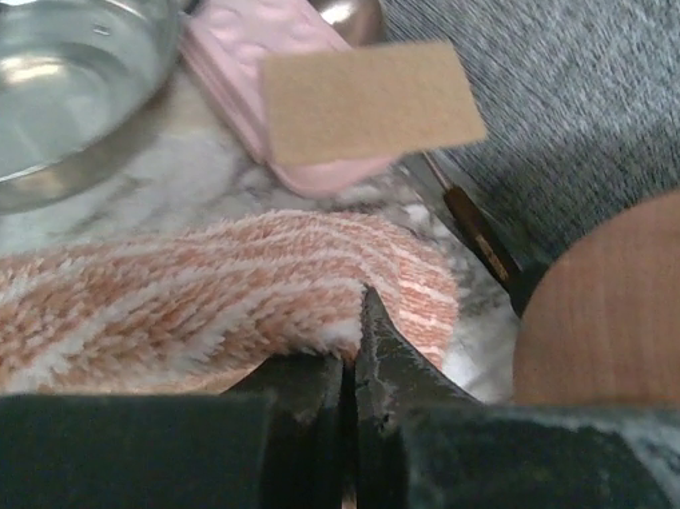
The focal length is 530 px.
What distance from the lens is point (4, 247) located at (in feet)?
1.284

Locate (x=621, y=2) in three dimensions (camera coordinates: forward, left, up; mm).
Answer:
(286, -161, 144)

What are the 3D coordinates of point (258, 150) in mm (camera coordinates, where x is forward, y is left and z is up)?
(390, 60, 77)

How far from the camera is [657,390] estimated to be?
24.2cm

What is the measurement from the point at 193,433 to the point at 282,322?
68mm

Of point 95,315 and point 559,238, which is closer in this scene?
point 95,315

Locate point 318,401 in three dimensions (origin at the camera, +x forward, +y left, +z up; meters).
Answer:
(0.073, 0.003, -0.020)

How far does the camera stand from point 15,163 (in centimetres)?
43.4

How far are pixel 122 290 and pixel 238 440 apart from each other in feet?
0.290

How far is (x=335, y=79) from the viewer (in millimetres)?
382

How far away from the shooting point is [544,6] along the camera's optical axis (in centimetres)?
33.0

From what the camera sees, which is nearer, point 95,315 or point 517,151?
point 95,315

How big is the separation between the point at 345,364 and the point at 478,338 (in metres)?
0.299

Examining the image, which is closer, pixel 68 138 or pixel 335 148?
pixel 335 148

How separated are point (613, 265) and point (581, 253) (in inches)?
0.65

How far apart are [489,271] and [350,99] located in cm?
16.6

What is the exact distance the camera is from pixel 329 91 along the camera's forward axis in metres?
0.376

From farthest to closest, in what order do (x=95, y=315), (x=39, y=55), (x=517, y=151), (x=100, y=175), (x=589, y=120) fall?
(x=39, y=55)
(x=517, y=151)
(x=100, y=175)
(x=589, y=120)
(x=95, y=315)

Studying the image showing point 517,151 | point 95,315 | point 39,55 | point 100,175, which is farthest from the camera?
point 39,55

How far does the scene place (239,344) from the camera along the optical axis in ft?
0.331

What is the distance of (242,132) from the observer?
39.9 cm

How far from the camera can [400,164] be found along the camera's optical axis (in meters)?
0.438
